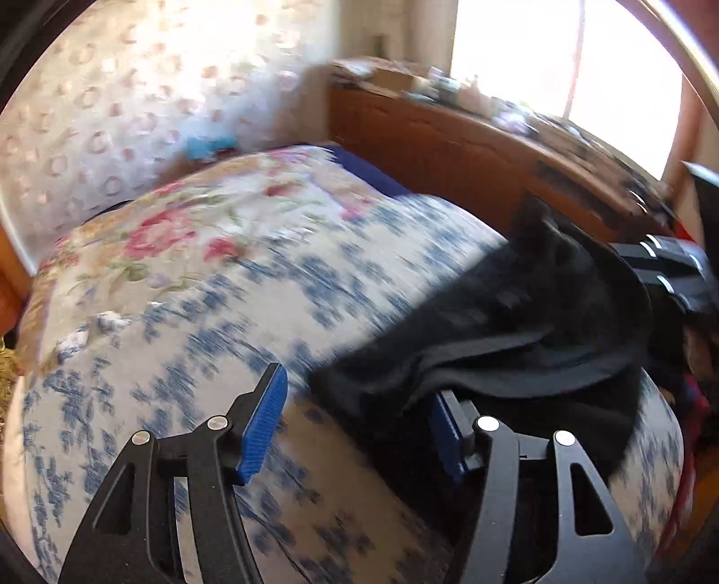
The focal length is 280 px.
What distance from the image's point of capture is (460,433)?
71mm

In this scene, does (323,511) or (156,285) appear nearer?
(323,511)

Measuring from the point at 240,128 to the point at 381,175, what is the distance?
975 mm

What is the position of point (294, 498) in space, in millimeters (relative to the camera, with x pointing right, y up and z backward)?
(-26, -88, -101)

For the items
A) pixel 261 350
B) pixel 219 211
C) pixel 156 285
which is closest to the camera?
pixel 261 350

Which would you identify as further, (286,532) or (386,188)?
(386,188)

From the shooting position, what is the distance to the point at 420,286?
191 millimetres

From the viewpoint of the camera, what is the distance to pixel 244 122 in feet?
4.070

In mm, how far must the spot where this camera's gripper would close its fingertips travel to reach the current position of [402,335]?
37

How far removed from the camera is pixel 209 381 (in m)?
0.134

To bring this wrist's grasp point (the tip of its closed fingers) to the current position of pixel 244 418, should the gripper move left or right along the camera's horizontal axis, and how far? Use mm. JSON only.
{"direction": "left", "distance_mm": 33}

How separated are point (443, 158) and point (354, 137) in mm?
631

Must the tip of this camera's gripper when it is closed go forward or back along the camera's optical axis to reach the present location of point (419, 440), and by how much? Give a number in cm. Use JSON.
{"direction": "back", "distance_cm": 2.6}

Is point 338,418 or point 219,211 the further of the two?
point 219,211

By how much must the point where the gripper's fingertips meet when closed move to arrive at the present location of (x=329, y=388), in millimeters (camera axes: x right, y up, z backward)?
(-11, -7, 0)

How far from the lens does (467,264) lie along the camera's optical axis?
0.212m

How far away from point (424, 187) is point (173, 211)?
109.5cm

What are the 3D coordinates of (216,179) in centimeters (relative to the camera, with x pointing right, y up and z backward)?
(-46.7, 42.6, -81.0)

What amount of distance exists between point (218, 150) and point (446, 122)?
3.743ft

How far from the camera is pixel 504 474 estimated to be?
51 mm

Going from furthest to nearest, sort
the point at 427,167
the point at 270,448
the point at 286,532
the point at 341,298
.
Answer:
the point at 427,167 → the point at 341,298 → the point at 270,448 → the point at 286,532

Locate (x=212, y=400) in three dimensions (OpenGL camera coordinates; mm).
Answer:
(-74, -51, -127)

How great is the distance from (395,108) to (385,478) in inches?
57.59

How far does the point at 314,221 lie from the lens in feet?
2.163

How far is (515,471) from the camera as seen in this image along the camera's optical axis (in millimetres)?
51

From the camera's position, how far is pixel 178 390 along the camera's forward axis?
12.8 centimetres

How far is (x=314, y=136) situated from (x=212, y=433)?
6.084 ft
